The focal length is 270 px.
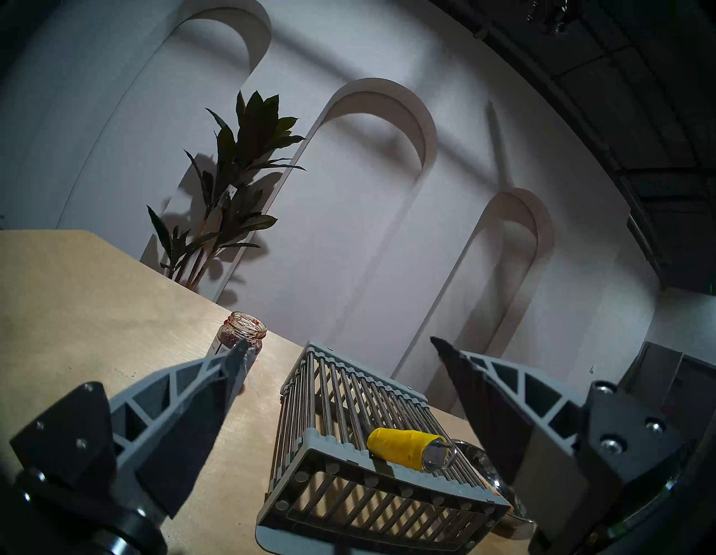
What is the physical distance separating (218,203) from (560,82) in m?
3.187

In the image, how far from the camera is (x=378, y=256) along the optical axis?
1883mm

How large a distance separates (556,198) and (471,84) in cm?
115.2

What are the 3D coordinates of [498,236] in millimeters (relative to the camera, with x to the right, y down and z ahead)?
(1216, -325, 2179)

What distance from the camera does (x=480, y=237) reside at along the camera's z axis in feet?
7.030

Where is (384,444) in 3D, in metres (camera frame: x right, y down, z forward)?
(0.025, 0.128, 0.196)

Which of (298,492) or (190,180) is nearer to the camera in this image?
(298,492)

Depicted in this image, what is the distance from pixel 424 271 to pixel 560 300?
135.4 centimetres

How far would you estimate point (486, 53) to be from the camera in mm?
1771

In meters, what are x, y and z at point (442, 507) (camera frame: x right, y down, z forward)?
(0.082, 0.209, 0.212)

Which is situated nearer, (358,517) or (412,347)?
(358,517)

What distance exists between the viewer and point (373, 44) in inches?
63.03

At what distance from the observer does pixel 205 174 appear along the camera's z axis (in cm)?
145.3

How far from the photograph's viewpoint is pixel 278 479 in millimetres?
206

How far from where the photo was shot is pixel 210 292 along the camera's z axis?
159.8 cm

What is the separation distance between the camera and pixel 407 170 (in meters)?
1.953

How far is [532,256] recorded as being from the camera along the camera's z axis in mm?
2276

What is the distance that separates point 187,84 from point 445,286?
2.349m

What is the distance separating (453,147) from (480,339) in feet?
5.093

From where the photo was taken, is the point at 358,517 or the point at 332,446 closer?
the point at 332,446

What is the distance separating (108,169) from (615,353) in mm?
5351

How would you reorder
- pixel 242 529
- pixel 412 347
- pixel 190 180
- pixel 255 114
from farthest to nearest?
pixel 412 347 > pixel 190 180 > pixel 255 114 > pixel 242 529

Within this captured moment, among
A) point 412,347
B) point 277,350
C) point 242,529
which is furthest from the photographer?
point 412,347
